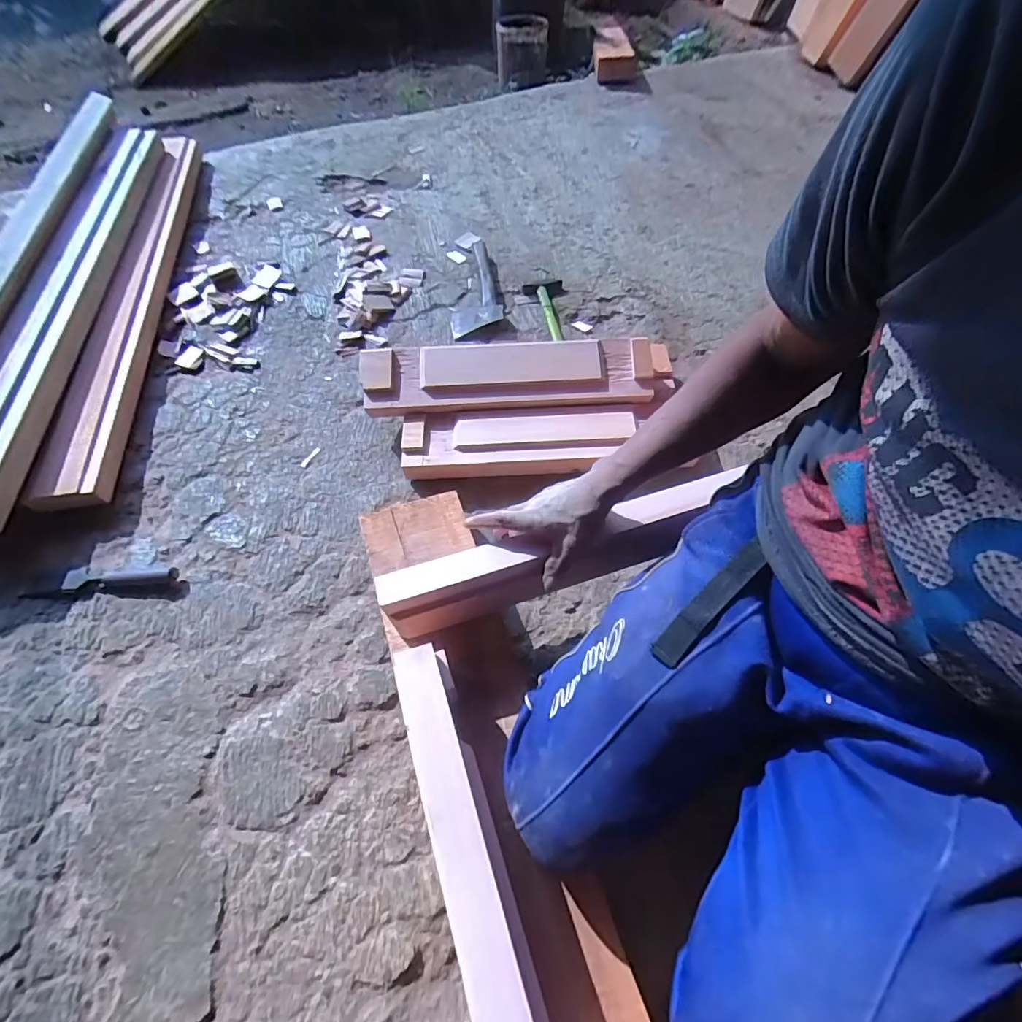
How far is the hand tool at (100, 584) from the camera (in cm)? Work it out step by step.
Opposite edges: (21, 594), (178, 586)
Physical span across the line of sight ≈ 24.1 cm
Apparent span = √((178 − 21)² + (594 − 586)²) = 157 px
Focal length ≈ 480 px
Distance from the camera = focal length × physical span / apparent span = 480 × 24.1 / 157 = 73.7 cm
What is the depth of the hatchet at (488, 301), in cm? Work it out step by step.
Opposite edges: (474, 241), (496, 324)
Physical span across the line of sight ≈ 19.4 cm
Apparent span = √((496 − 474)² + (324 − 241)²) = 86 px
Distance from the camera = focal length × physical span / apparent span = 480 × 19.4 / 86 = 108.3 cm
